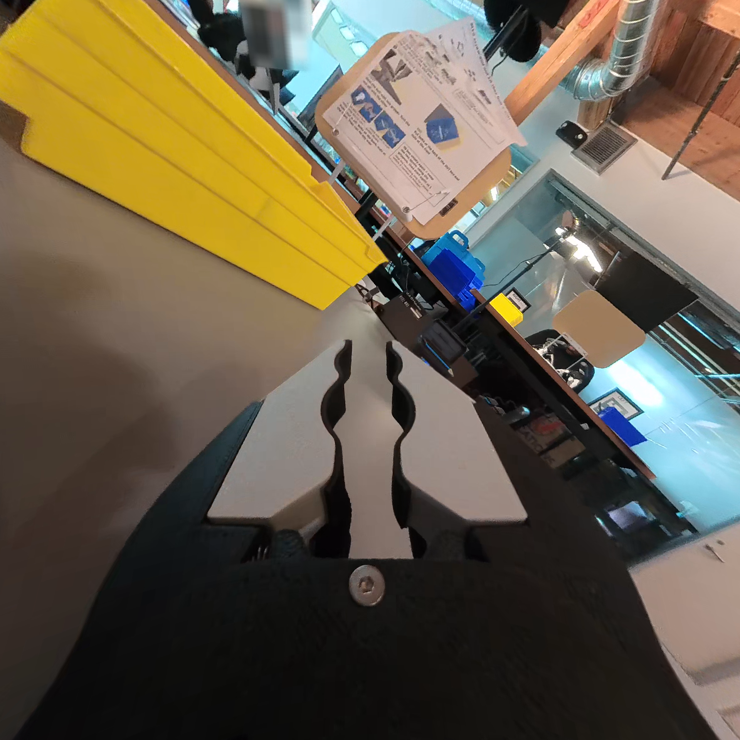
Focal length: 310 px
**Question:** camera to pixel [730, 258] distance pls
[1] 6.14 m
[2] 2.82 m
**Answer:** [2]

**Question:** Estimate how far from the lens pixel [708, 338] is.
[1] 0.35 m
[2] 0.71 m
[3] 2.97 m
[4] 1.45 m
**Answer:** [3]

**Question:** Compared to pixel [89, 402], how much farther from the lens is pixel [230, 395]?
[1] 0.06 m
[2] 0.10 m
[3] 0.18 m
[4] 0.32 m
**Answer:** [1]

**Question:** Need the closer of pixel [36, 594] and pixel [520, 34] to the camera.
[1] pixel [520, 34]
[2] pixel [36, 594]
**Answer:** [2]

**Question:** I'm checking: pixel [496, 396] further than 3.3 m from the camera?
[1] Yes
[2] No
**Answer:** [2]

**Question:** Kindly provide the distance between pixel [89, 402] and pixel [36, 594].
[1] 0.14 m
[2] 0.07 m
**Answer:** [2]

